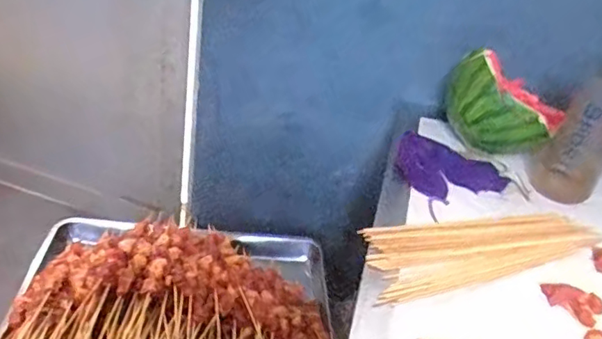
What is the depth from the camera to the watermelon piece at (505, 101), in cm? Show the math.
Edge pixels: (450, 71), (538, 148)
Real size across the view ~ 17.3 cm
Apparent size = sqrt((538 - 450)**2 + (148 - 71)**2) = 117 px
Focal length ~ 550 px
Distance from the camera = focal length * real size / apparent size = 550 * 17.3 / 117 = 81.3 cm
